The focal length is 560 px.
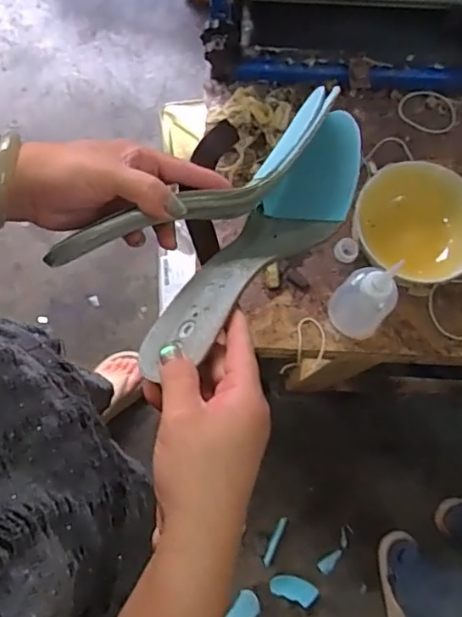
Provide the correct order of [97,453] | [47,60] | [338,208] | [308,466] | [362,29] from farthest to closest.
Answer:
[47,60] > [308,466] > [362,29] > [338,208] > [97,453]

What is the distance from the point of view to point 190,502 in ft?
0.934

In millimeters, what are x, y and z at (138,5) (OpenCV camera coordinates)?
(-265, -868, 1561)

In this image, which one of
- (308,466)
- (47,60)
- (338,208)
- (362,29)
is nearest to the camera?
(338,208)

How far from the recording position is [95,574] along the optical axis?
1.073ft

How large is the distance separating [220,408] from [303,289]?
39.5cm

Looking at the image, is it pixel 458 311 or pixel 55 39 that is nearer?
pixel 458 311

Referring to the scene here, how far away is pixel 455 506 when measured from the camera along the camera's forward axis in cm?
128.2

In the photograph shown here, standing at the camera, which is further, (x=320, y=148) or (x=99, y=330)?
(x=99, y=330)

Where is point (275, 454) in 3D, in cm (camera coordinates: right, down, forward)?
(10.3, 34.3, 132.2)

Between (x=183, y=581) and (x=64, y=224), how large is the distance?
24.9 centimetres

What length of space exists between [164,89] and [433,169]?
3.522ft

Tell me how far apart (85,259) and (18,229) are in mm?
203

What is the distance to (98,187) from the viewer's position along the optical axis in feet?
1.218

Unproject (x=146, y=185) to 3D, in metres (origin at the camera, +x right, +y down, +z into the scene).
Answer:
(-0.056, -0.082, 0.367)

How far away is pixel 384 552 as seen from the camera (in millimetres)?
1265

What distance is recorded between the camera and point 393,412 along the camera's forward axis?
1.275 meters

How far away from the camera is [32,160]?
1.200 feet

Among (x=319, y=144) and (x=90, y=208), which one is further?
(x=319, y=144)

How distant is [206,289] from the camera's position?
15.38 inches

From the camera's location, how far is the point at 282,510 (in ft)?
4.389

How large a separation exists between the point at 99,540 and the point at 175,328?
0.452 feet

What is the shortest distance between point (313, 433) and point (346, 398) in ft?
0.368
